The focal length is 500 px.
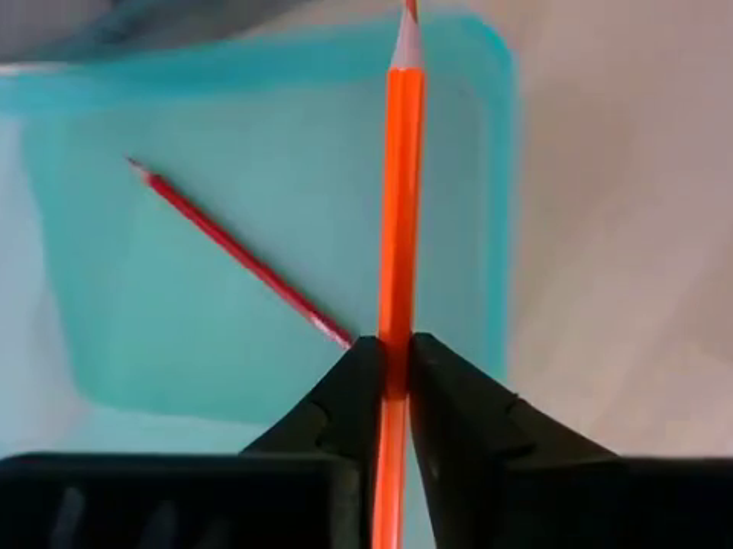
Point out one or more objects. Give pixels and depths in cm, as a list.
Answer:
- orange pencil [400,182]: 9.9 cm
- teal tray [0,229]: 27.4 cm
- red pencil [235,250]: 23.9 cm

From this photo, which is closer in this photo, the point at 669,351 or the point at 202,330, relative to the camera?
the point at 669,351

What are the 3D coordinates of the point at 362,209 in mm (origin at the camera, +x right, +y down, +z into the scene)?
(-2, -29, 220)

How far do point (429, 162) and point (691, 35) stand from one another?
0.099 meters

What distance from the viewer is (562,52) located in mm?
187

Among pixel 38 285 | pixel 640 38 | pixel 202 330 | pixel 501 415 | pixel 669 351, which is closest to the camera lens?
pixel 501 415

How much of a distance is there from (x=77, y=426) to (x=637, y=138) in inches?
13.18

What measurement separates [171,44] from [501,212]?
0.543 ft

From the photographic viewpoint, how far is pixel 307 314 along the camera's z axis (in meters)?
0.238

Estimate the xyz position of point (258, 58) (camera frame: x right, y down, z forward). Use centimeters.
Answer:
(-4.7, -9.4, 21.4)

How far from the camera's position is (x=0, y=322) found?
0.959 ft

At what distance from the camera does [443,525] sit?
8.0cm

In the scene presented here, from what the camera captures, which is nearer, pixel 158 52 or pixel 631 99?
pixel 631 99

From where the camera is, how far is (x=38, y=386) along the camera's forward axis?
0.974 ft

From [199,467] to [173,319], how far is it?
24.3 cm

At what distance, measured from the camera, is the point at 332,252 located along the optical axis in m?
0.228

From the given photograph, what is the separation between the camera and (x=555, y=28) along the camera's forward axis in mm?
185

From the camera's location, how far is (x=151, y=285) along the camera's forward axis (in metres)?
0.257
